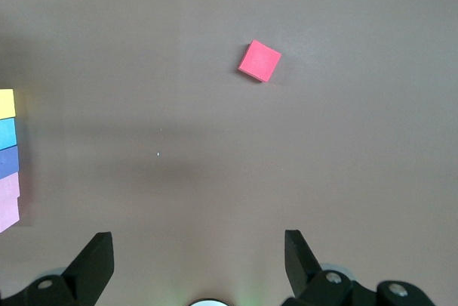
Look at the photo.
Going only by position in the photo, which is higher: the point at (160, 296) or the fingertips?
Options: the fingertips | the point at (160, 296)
the fingertips
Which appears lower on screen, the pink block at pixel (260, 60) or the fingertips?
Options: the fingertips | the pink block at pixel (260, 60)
the fingertips
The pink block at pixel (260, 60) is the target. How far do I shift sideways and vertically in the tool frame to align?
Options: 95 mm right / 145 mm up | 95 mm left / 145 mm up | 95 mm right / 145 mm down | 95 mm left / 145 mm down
95 mm right / 145 mm up
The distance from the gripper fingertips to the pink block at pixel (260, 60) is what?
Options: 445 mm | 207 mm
445 mm
